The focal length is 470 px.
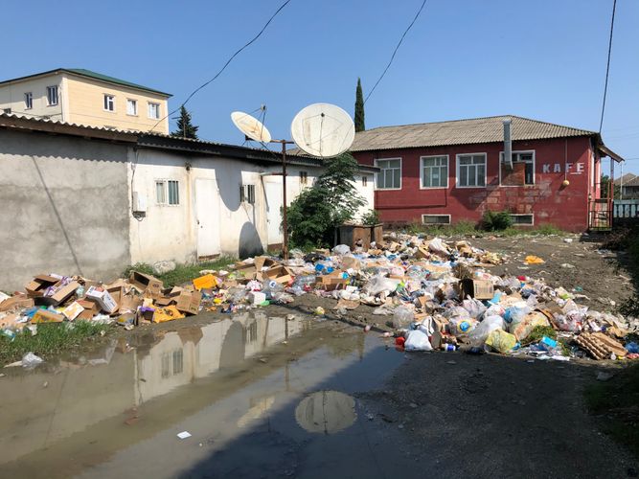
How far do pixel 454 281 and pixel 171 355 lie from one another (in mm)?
5466

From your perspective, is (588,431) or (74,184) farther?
(74,184)

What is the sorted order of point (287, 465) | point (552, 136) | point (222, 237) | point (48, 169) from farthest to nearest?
point (552, 136)
point (222, 237)
point (48, 169)
point (287, 465)

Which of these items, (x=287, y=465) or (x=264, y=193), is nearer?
(x=287, y=465)

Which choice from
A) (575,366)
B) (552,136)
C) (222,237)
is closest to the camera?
(575,366)

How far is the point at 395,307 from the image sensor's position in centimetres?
809

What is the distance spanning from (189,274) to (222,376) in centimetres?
547

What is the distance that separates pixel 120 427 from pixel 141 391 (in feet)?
2.88

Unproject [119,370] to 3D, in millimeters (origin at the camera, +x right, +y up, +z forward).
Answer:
(-2345, -1532, 5492)

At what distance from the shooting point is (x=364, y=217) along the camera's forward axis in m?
16.5

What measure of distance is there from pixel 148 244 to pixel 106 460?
24.0ft

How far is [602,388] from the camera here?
14.3 feet

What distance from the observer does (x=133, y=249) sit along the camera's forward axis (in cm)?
995

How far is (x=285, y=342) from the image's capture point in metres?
6.61

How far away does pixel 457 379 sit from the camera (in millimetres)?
4973

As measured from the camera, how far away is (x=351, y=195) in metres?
15.3

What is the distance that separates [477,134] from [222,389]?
1982 cm

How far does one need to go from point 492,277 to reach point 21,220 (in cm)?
881

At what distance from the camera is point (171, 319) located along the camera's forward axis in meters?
7.77

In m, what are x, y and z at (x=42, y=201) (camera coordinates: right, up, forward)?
(-4.95, 0.68, 8.38)

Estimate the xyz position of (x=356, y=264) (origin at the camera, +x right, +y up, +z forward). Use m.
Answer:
(0.86, -0.58, 10.73)

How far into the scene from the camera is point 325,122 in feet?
43.5
